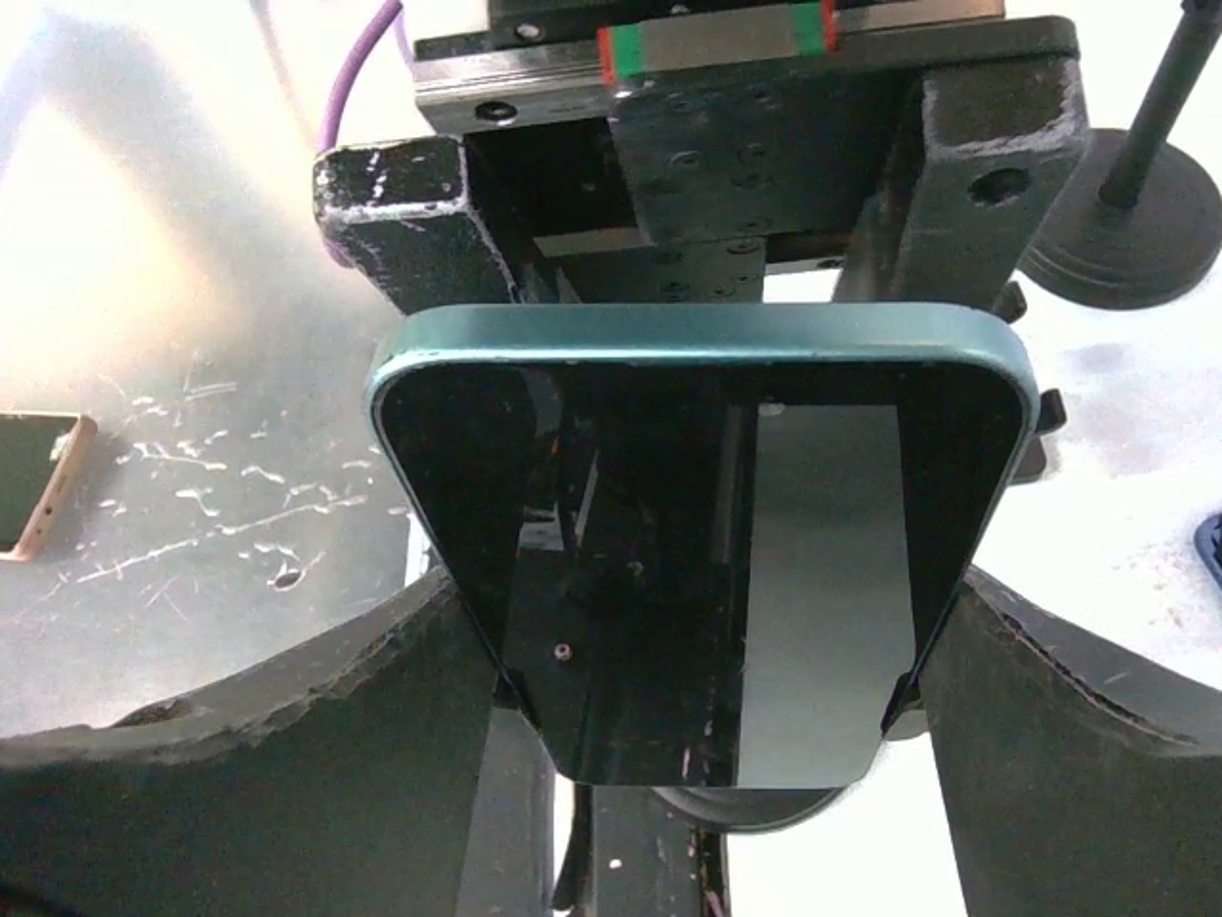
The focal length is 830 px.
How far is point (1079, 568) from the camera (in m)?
0.359
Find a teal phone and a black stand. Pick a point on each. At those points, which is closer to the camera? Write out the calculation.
Teal phone: at (705, 478), depth: about 9.6 cm
Black stand: at (1121, 253), depth: about 41.0 cm
Depths: 9.6 < 41.0
Closer: teal phone
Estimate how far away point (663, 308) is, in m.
0.083
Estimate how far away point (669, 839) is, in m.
0.327
